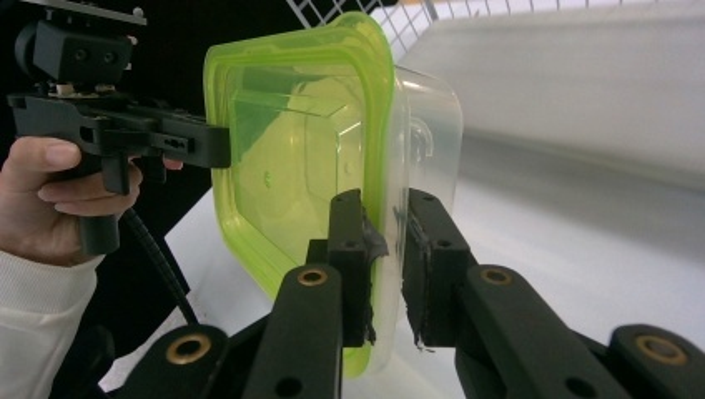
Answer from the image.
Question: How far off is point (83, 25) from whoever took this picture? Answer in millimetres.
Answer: 207

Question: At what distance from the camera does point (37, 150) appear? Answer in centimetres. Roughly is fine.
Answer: 20

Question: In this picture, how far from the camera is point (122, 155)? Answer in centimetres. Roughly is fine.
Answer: 21

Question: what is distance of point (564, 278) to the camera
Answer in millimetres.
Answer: 218

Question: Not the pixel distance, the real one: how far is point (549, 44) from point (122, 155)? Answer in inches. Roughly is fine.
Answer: 14

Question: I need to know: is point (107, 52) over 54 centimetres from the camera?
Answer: No.

